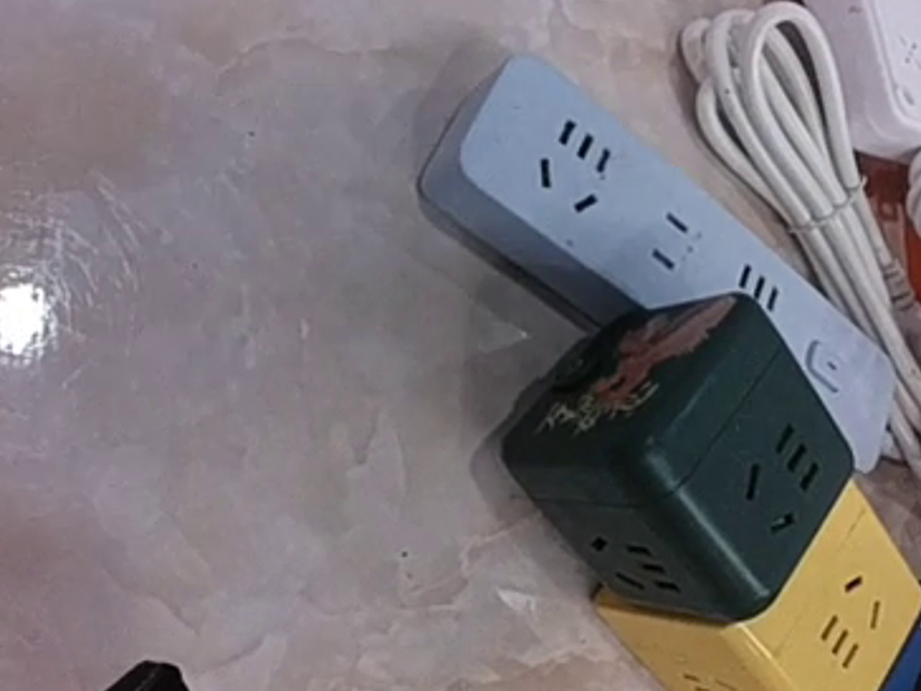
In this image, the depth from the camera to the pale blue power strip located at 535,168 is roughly 22.6 cm.
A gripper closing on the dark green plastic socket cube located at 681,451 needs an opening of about 7.0 cm.
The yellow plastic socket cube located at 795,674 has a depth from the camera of 20.1 cm.
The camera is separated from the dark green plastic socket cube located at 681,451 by 18.0 cm.
